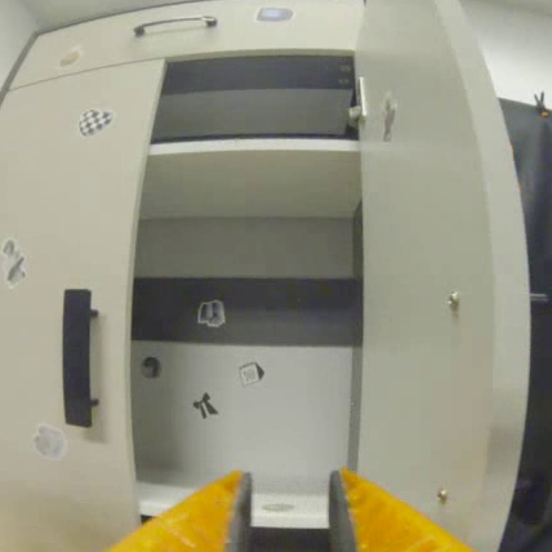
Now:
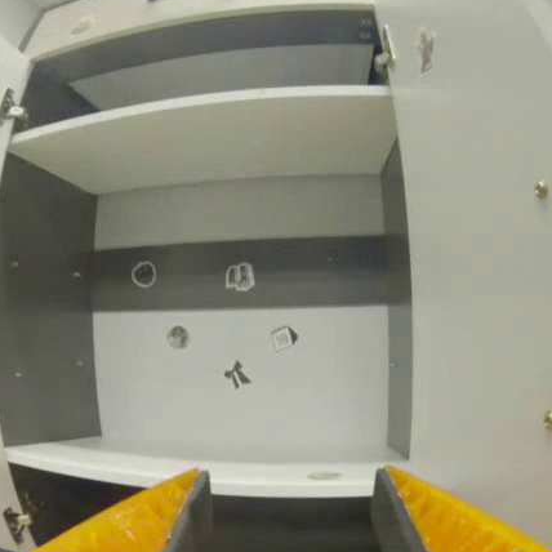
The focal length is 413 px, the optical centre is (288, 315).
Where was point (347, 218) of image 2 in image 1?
[316, 261]
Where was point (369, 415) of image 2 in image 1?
[330, 450]
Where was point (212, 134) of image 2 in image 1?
[187, 179]
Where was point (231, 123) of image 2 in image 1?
[205, 170]
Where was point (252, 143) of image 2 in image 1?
[226, 188]
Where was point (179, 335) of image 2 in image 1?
[152, 366]
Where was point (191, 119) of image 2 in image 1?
[167, 166]
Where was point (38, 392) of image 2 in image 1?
hidden
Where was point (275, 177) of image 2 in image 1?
[249, 217]
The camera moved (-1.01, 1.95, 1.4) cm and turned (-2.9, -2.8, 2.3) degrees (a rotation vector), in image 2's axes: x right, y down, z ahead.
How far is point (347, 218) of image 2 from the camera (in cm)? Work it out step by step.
Match in image 1: (316, 261)
Lens distortion: too large to triangulate
Estimated depth ≈ 33.9 cm
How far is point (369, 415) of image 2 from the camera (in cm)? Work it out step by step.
Match in image 1: (330, 450)
Lens distortion: too large to triangulate
Estimated depth ≈ 34.9 cm
